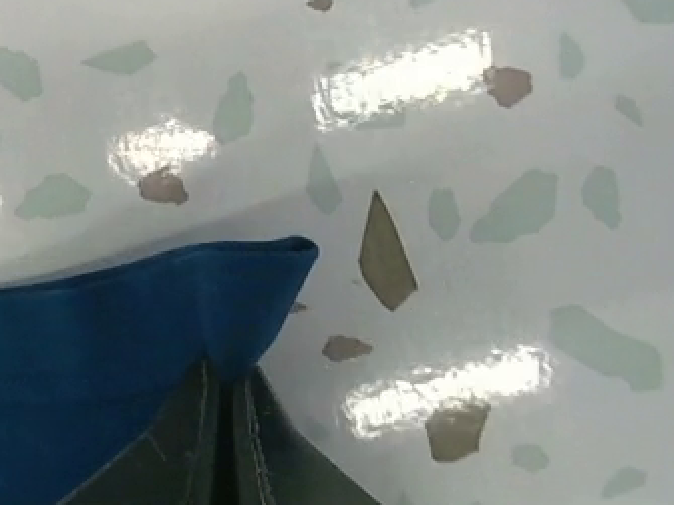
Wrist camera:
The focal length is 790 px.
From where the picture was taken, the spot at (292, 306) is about 7.2 in away.
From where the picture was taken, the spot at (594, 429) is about 7.8 in away.
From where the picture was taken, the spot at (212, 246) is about 7.0 in away.
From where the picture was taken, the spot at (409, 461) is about 7.6 in away.
